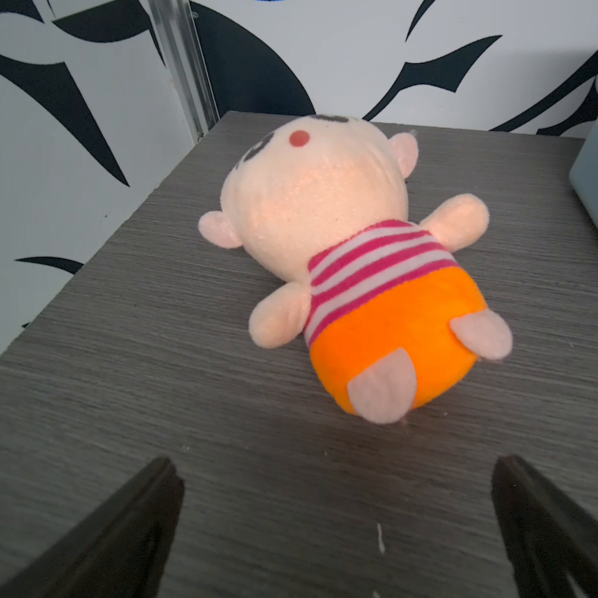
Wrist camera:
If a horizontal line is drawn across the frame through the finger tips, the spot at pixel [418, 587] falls below it.
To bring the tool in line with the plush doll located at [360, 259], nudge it right.
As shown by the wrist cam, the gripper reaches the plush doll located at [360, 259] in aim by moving up.
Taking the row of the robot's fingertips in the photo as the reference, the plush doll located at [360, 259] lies above it.
